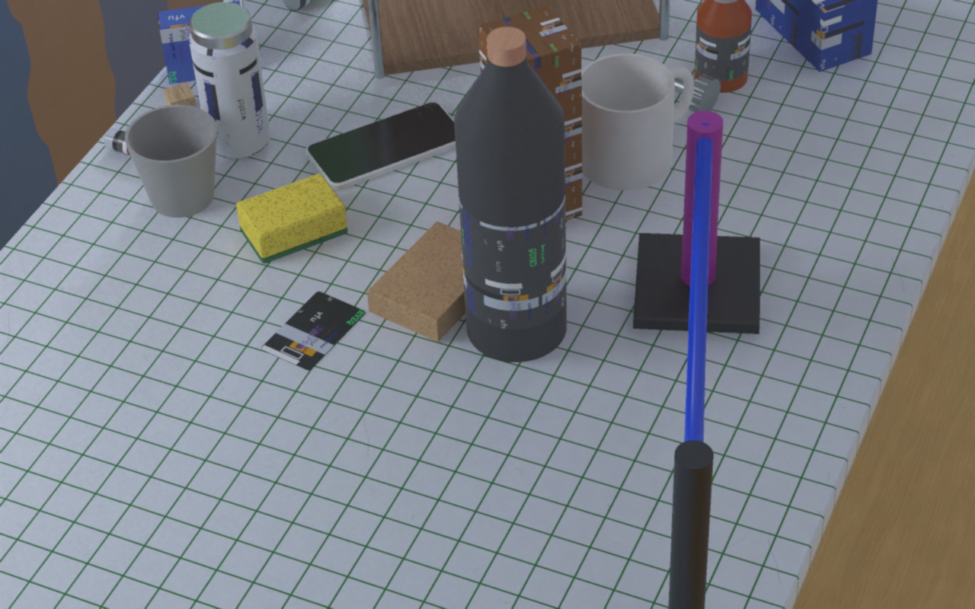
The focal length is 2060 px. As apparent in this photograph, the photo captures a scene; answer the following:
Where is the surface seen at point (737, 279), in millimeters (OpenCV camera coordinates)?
(221, -22, 1820)

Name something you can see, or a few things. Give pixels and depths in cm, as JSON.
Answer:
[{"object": "phone", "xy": [383, 145], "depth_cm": 198.4}, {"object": "card", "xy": [313, 330], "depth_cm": 181.2}]

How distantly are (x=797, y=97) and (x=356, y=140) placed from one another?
17.13 inches

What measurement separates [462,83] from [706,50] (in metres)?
0.246

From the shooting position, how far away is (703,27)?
1997mm

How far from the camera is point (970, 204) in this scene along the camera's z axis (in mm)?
3146

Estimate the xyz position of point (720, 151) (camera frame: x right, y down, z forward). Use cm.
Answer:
(19.5, -12.7, 171.9)

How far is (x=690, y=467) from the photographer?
53.35 inches

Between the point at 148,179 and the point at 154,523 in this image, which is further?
the point at 148,179

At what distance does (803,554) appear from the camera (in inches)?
63.43

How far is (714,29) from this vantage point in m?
1.988

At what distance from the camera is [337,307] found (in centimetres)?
183.3

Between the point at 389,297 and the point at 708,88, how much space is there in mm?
408

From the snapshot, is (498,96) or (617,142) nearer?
(498,96)

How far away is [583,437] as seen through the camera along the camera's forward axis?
1710 mm

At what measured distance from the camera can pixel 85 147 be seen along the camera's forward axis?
256.3cm

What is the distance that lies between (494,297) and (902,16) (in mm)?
644

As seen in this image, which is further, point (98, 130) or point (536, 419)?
point (98, 130)
